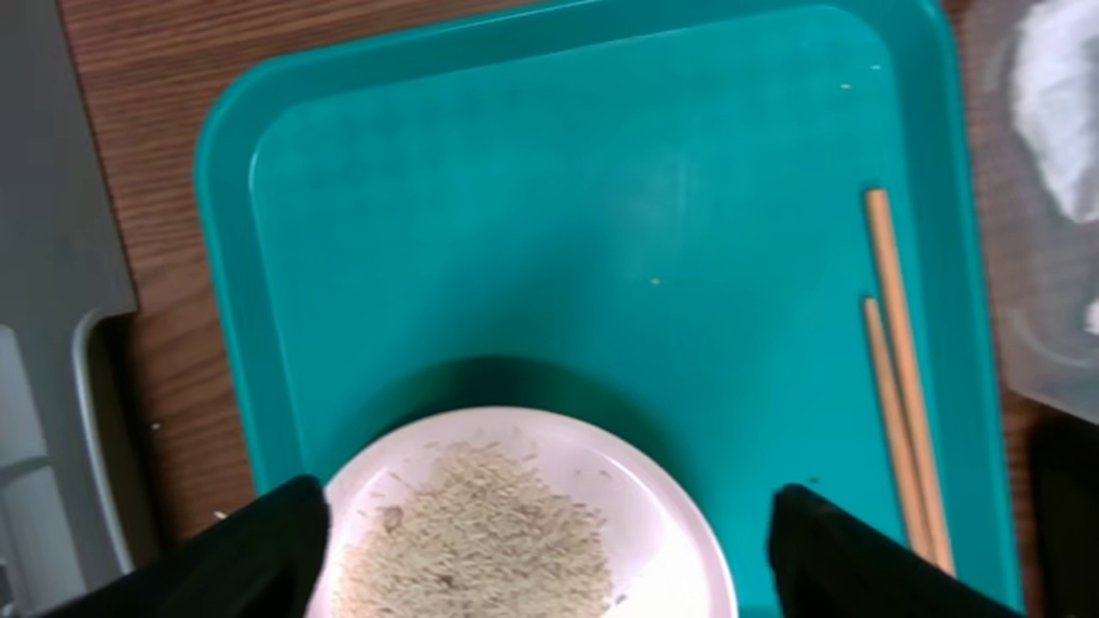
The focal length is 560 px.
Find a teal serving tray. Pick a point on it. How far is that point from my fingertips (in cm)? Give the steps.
Where the fingertips would meet: at (545, 507), depth ≈ 9.5 cm
Teal serving tray: at (533, 194), depth ≈ 23.3 cm
Forward = object depth − fingertip depth = 23.3 − 9.5 = 13.8 cm
Right of the fingertips ≈ -0.6 cm
Down from the fingertips ≈ -8.2 cm
Total distance = √(forward² + right² + down²) = √(13.8² + (-0.6)² + (-8.2)²) = 16.1 cm
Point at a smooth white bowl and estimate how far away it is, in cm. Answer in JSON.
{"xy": [670, 569], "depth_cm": 22.7}
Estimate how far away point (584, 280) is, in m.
0.235
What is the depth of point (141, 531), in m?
0.239
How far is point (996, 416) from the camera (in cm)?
21.6
